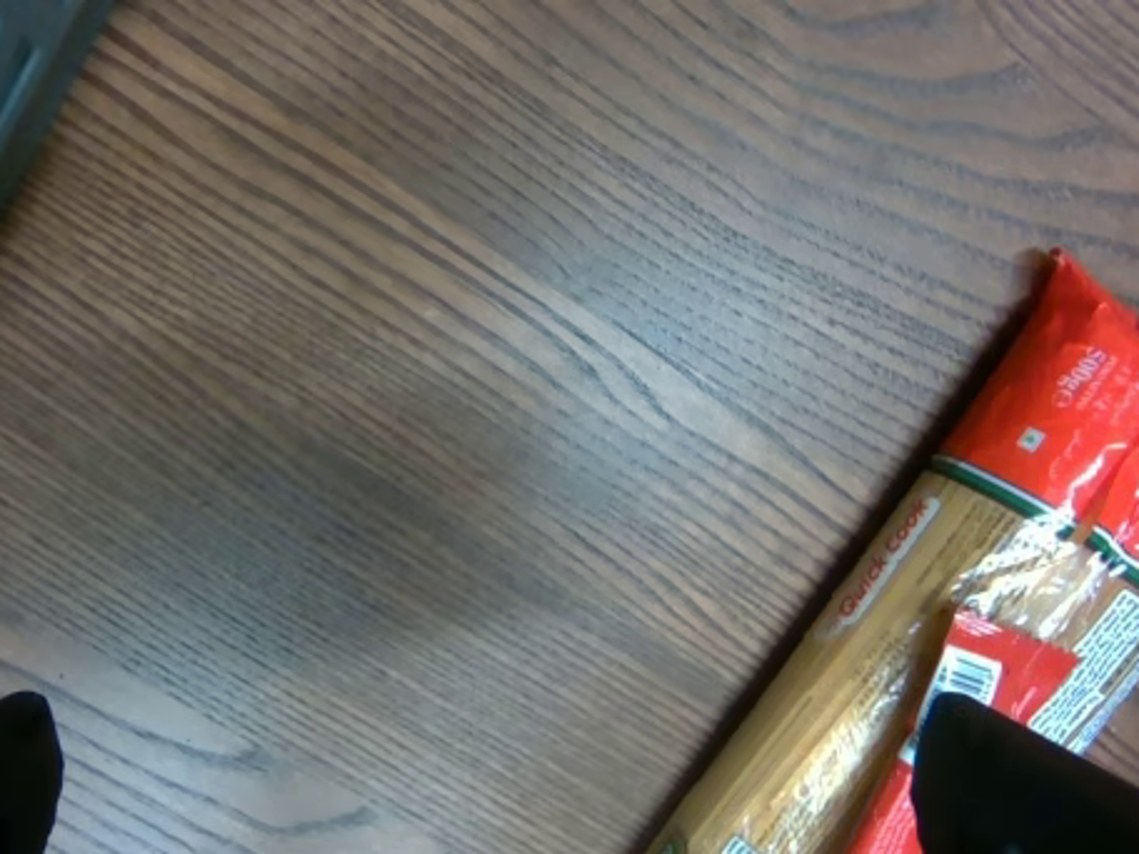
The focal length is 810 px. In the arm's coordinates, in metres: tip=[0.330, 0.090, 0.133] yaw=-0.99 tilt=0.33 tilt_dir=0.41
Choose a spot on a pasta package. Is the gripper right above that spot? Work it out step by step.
Pasta package: at (1085, 500)
Where the gripper would land: (444, 502)
Error right in the picture ~ 0.166 m
Error up in the picture ~ 0.007 m
Picture right, in the arm's axes = (cos(yaw), sin(yaw)) = (cos(-0.99), sin(-0.99)) = (0.549, -0.836)
Picture up, in the arm's axes = (-sin(yaw), cos(yaw)) = (0.836, 0.549)
Move = error right * picture right + error up * picture up = 0.166 * (0.549, -0.836) + 0.007 * (0.836, 0.549) = (0.097, -0.135) m
New position = tip + move = (0.330, 0.090) + (0.097, -0.135) = (0.427, -0.045) m
Length of the move = sqrt(0.097**2 + (-0.135)**2) = 0.166 m
Lined up (within 0.02 m)? 0.166 >= 0.02, so no
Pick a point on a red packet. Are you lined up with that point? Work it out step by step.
Red packet: at (1002, 665)
Where the gripper would land: (444, 502)
Error right in the picture ~ 0.144 m
Error up in the picture ~ -0.034 m
Picture right, in the arm's axes = (cos(yaw), sin(yaw)) = (cos(-0.99), sin(-0.99)) = (0.549, -0.836)
Picture up, in the arm's axes = (-sin(yaw), cos(yaw)) = (0.836, 0.549)
Move = error right * picture right + error up * picture up = 0.144 * (0.549, -0.836) + (-0.034) * (0.836, 0.549) = (0.051, -0.139) m
New position = tip + move = (0.330, 0.090) + (0.051, -0.139) = (0.381, -0.049) m
Length of the move = sqrt(0.051**2 + (-0.139)**2) = 0.148 m
Lined up (within 0.02 m)? 0.148 >= 0.02, so no
